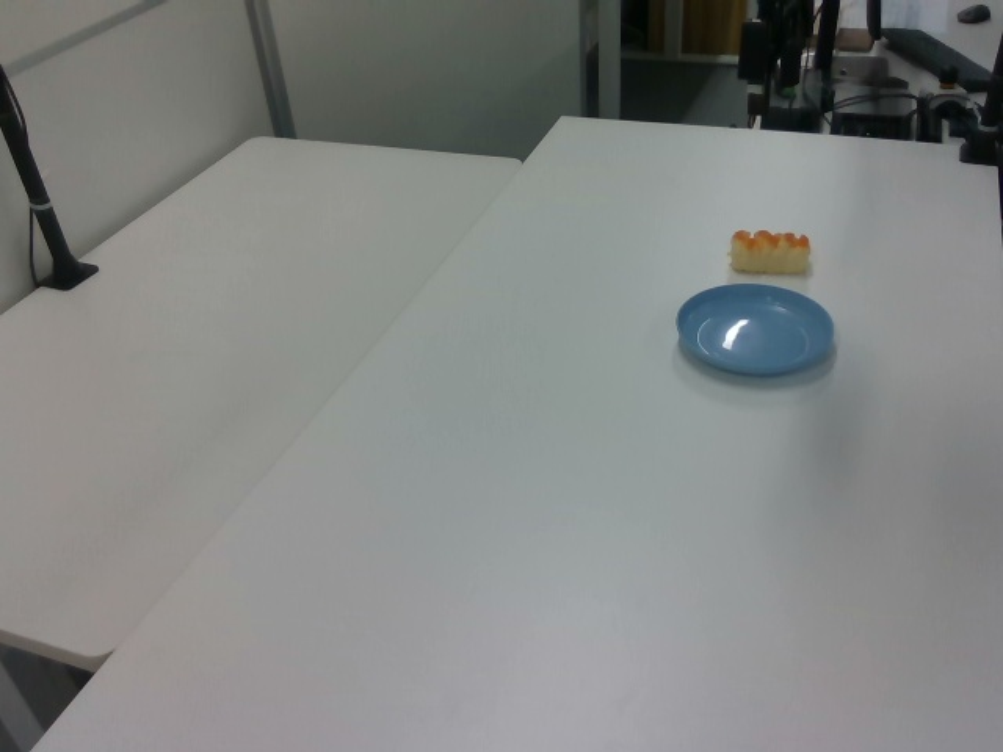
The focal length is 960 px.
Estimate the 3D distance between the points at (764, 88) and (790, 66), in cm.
9.5
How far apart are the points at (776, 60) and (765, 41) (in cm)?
4.1
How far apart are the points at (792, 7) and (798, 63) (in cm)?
8.1
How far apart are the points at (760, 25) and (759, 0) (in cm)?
3.6
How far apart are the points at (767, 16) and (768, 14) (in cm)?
0.3
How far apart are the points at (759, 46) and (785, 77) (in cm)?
13.6
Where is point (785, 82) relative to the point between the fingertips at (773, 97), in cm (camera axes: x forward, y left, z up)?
2.8, -2.2, 2.6
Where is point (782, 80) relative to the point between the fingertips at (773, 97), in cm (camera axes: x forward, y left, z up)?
2.9, -1.9, 2.8
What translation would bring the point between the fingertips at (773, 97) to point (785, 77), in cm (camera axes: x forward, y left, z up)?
2.5, -2.1, 3.0
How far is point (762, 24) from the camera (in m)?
0.95
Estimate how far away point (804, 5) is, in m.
1.04
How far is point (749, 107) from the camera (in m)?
1.01
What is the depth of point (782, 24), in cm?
98.3
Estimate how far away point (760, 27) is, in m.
0.95
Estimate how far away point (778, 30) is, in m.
0.98
